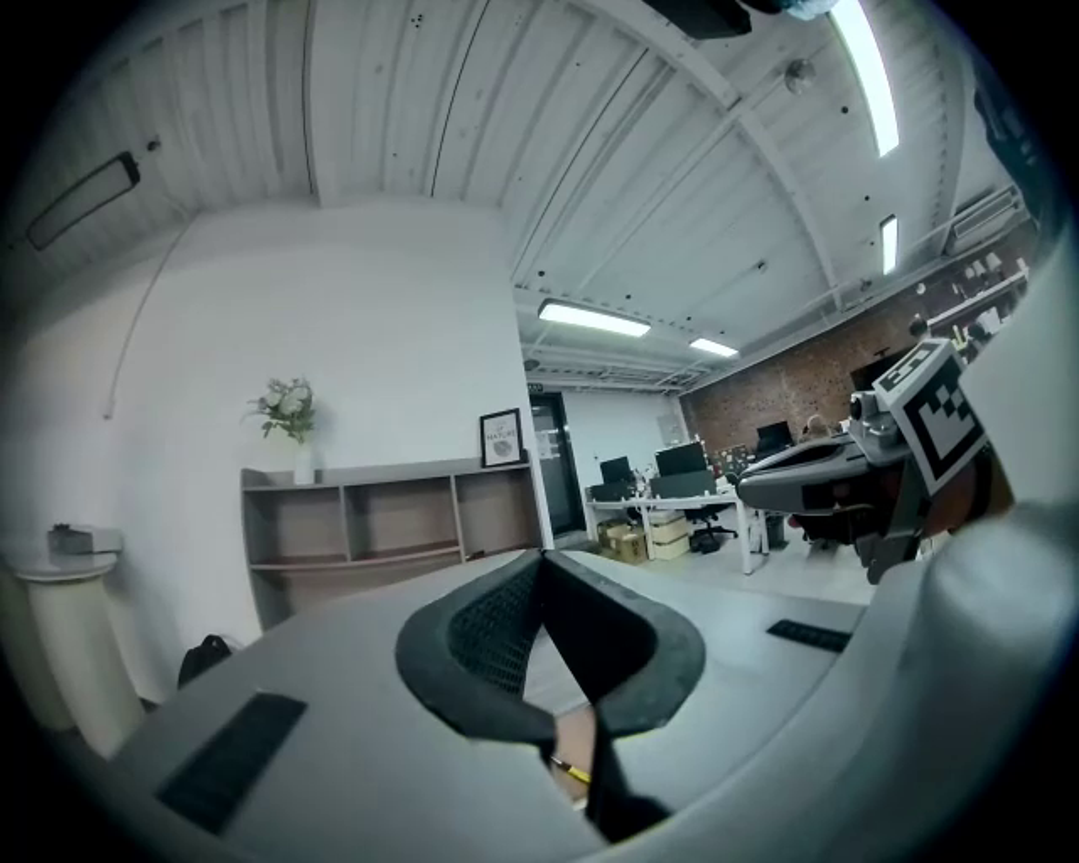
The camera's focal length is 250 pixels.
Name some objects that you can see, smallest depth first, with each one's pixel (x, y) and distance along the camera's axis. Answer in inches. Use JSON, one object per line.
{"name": "grey wooden shelf", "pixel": [346, 531], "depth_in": 22.2}
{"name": "black computer monitor", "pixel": [690, 457], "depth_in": 96.9}
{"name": "black office chair", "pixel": [705, 541], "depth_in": 109.2}
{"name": "cardboard box", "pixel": [631, 546], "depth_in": 116.0}
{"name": "black computer monitor", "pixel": [616, 471], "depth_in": 142.2}

